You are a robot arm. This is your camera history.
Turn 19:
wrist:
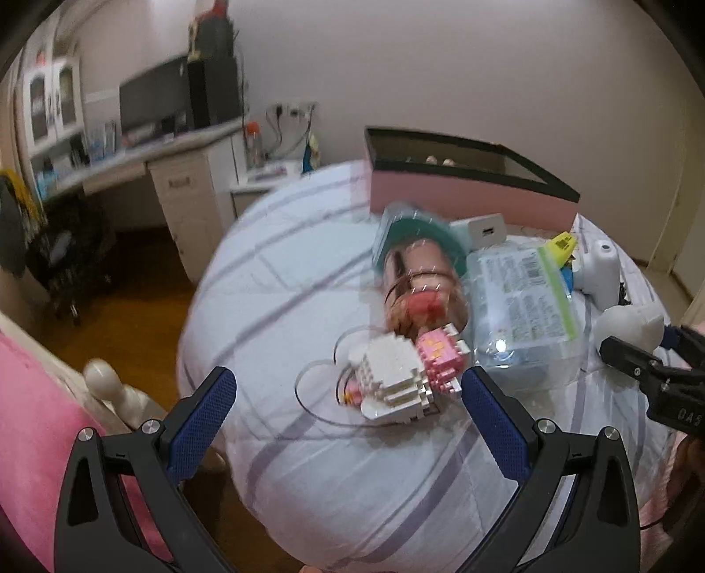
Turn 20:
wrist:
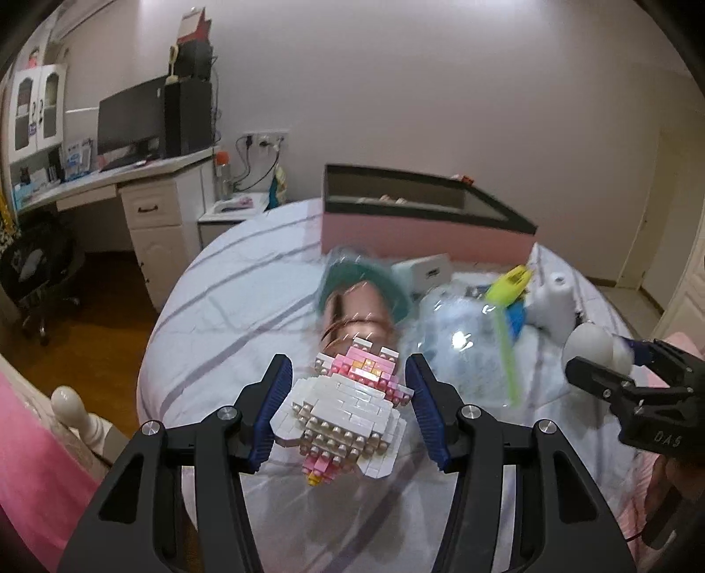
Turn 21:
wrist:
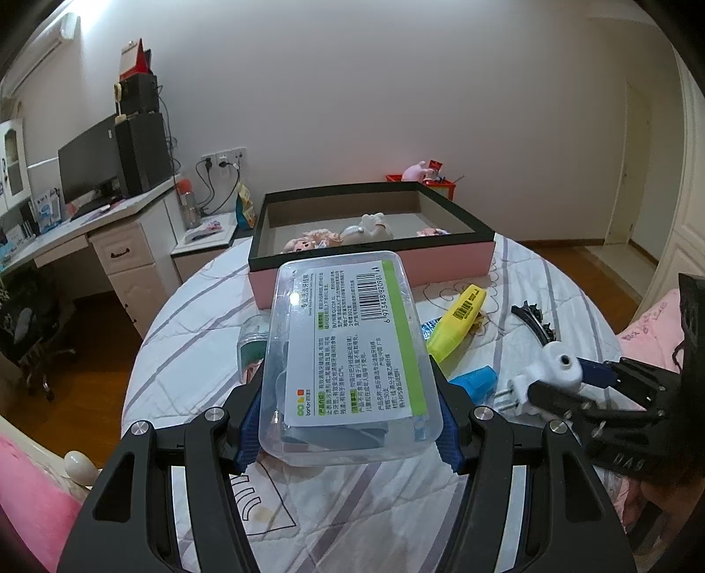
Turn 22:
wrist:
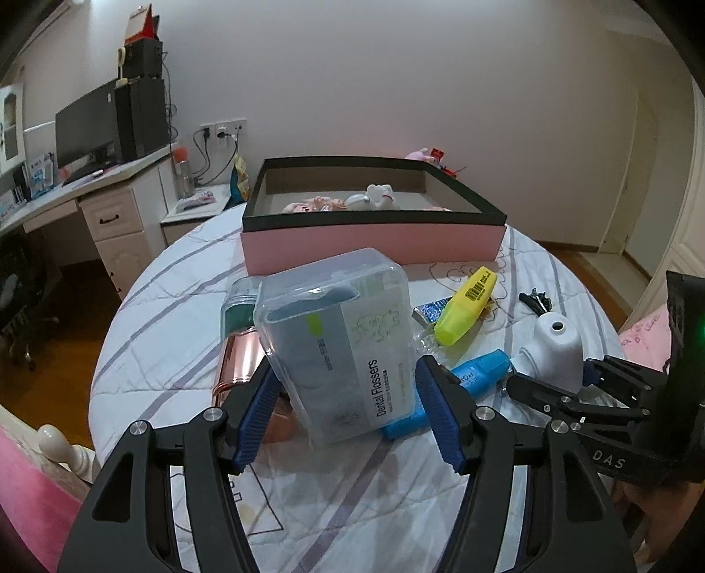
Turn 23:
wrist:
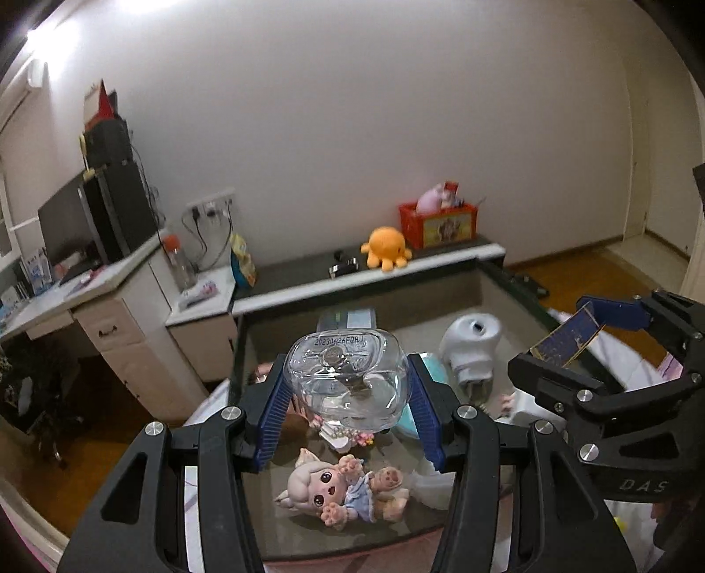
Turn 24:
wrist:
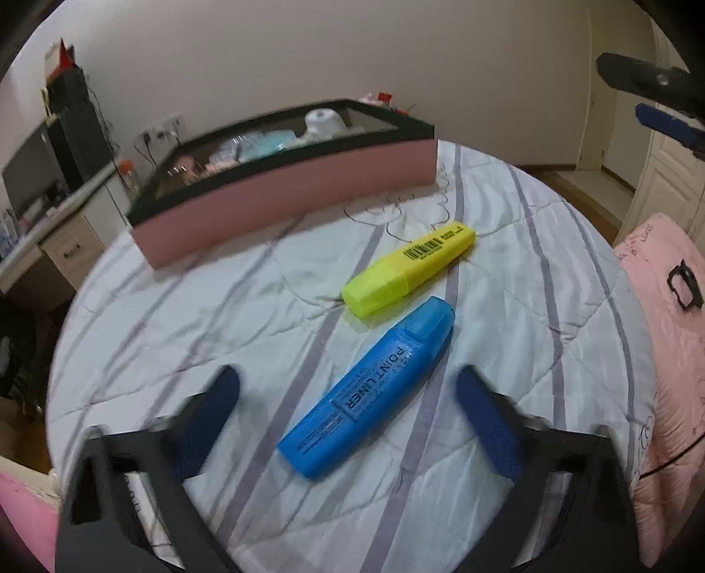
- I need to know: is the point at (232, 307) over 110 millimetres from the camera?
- yes
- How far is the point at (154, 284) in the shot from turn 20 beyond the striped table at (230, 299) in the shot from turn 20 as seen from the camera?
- 848 millimetres
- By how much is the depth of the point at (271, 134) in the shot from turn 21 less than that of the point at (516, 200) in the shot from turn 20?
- 309 millimetres
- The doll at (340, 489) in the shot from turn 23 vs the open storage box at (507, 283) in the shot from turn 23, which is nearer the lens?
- the doll
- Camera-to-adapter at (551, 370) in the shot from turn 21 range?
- 140 millimetres
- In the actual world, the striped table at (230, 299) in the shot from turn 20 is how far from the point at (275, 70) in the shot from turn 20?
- 1387 millimetres
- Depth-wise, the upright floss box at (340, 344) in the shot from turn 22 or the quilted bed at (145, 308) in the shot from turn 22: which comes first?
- the upright floss box
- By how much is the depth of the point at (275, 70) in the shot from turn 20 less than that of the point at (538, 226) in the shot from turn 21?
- 762 millimetres
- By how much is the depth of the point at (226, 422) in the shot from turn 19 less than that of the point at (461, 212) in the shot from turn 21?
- 228 millimetres
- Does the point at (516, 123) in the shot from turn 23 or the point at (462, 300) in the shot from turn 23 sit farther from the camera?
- the point at (516, 123) in the shot from turn 23
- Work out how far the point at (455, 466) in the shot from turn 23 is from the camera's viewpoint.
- 62 millimetres
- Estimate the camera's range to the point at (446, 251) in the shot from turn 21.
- 278 millimetres
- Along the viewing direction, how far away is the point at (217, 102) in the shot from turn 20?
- 1050 millimetres
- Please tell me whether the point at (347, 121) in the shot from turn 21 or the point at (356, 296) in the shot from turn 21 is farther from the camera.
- the point at (347, 121) in the shot from turn 21
